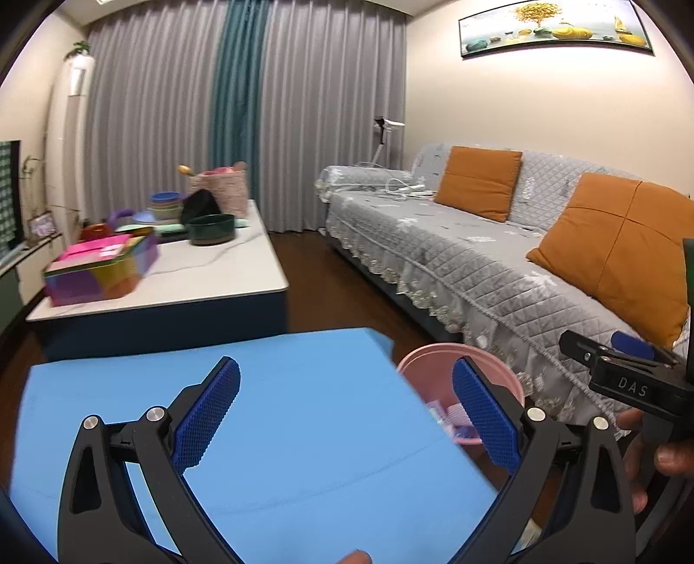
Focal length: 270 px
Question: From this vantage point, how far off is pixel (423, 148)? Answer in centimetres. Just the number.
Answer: 183.0

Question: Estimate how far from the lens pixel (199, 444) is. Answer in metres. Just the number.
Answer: 0.067

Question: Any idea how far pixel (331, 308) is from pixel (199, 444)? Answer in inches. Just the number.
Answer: 44.7

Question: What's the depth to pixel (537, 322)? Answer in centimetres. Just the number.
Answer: 50.8

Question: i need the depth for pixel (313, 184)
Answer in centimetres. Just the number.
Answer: 220.6

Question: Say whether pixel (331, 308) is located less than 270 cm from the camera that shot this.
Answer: yep

